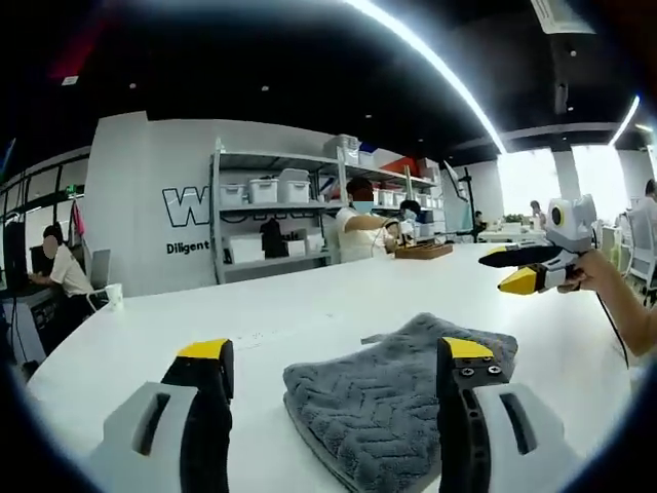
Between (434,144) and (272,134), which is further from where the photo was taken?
(434,144)

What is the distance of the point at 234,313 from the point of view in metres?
0.500

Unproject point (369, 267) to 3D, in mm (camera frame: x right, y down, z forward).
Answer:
(178, 102, 1043)

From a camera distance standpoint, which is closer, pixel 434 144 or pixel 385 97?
pixel 385 97

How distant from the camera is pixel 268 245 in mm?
2381

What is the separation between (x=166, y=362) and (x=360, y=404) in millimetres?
316

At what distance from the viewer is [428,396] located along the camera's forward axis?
0.458ft

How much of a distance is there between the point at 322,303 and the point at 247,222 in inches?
89.43

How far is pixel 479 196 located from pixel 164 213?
21.850 ft

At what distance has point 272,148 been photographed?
271.0 cm

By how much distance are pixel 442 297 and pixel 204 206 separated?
2.547 m

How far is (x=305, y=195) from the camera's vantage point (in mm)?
2318

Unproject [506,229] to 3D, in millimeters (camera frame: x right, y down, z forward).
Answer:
(2661, -258, 2527)

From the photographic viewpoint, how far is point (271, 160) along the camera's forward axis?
225.8 centimetres

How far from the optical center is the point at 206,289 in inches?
30.83

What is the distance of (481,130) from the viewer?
343.2 centimetres

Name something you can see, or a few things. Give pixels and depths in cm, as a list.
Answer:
- white tabletop [308, 308]: 52.1 cm
- grey towel [395, 395]: 15.5 cm

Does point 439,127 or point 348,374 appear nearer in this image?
point 348,374
